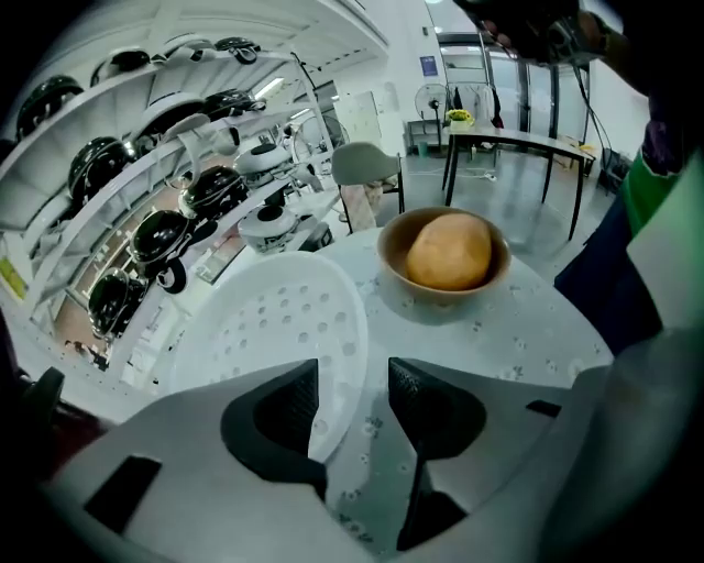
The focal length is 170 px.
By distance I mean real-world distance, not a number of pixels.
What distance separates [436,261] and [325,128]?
1.608m

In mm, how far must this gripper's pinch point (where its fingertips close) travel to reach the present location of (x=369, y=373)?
33

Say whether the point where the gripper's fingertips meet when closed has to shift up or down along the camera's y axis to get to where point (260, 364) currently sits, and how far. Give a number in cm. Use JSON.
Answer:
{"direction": "down", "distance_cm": 2.4}

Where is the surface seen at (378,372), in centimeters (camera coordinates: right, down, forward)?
(2.2, 7.9, 13.0)

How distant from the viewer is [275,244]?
1095mm

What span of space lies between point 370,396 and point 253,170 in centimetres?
121.4

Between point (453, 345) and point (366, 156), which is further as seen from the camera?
point (366, 156)

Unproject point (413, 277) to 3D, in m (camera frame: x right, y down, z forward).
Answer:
(0.050, -0.001, 0.135)

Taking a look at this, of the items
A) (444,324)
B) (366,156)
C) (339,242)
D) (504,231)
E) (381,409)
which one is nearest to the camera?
(381,409)

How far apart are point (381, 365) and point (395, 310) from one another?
0.056 meters

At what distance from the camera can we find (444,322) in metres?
0.140

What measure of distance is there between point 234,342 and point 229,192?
0.880 metres

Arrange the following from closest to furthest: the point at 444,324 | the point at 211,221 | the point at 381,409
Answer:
the point at 381,409
the point at 444,324
the point at 211,221

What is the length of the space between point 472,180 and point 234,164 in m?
2.633

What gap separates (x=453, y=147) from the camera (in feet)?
3.098

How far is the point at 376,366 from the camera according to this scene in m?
0.132

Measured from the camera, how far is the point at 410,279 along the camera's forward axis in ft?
0.458

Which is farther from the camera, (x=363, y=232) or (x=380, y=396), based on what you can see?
(x=363, y=232)

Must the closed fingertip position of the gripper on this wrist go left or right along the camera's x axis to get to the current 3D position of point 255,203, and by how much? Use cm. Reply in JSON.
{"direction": "left", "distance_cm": 54.2}

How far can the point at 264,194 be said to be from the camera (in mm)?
828

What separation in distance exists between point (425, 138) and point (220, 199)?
13.130 ft

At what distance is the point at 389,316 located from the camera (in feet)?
0.528

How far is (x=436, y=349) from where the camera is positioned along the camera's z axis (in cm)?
12.8

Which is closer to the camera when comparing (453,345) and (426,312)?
(453,345)

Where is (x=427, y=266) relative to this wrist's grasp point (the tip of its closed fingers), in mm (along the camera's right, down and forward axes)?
(50, -63, 13)

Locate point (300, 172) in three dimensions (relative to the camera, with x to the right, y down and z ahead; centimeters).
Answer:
(-33.7, -69.3, 94.0)

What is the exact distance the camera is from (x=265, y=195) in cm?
83.3
